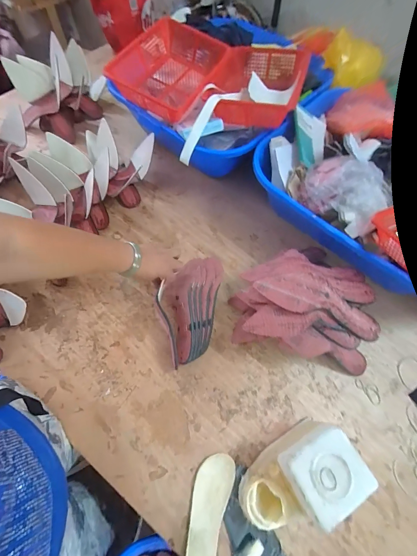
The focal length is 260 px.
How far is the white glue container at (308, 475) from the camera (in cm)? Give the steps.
Opposite edges: (250, 522), (348, 437)
Real span ≈ 22.2 cm
Span in the image = √((348 - 250)² + (522 - 437)²) = 130 px
Distance = focal length × real span / span in the image = 260 × 22.2 / 130 = 44.4 cm
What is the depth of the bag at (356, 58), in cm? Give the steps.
Opposite edges: (322, 56), (383, 56)
Real span ≈ 18.1 cm
Span in the image = 383 - 322 = 61 px
Distance = focal length × real span / span in the image = 260 × 18.1 / 61 = 77.1 cm
